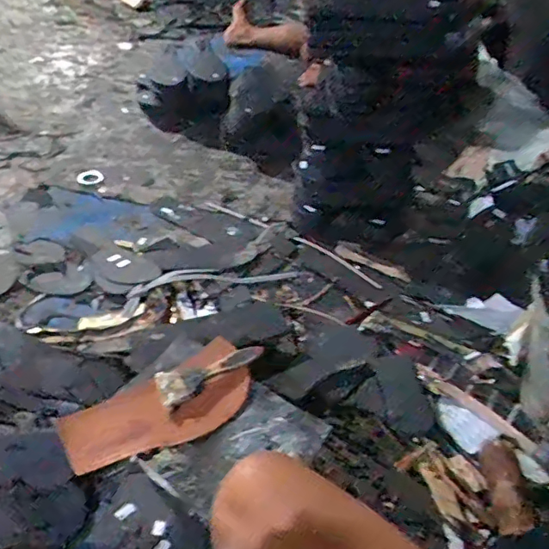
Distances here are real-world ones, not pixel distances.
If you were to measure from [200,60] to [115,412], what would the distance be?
45.40 inches

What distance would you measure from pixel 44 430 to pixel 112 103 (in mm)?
1122

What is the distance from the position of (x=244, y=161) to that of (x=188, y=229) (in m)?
0.303

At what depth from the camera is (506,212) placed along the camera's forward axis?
1.090 meters

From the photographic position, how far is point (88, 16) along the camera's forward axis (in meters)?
2.223

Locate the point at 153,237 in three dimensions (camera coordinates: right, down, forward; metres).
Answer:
(-0.253, -0.078, 1.134)

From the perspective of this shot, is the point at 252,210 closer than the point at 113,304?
No

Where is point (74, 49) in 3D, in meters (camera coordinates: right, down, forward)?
(-0.698, -0.785, 1.889)

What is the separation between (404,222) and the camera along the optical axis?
1193 millimetres

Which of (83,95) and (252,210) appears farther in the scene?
(83,95)

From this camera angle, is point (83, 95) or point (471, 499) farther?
point (83, 95)

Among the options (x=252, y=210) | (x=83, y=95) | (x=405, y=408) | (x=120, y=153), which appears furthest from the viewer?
(x=83, y=95)

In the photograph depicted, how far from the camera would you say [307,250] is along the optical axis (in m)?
1.112

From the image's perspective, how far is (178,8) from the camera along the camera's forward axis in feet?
7.990

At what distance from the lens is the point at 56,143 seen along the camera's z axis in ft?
4.544

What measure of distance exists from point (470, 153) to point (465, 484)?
0.793m

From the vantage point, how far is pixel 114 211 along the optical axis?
3.983ft

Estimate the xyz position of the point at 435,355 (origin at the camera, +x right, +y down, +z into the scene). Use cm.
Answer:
(26.0, 13.1, 87.1)

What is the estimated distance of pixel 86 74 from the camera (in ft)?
5.653

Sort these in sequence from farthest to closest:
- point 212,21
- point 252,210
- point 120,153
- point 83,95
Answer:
point 212,21, point 83,95, point 120,153, point 252,210

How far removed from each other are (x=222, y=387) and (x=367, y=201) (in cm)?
66.2

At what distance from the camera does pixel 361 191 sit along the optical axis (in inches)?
47.31

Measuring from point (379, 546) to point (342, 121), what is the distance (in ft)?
2.499
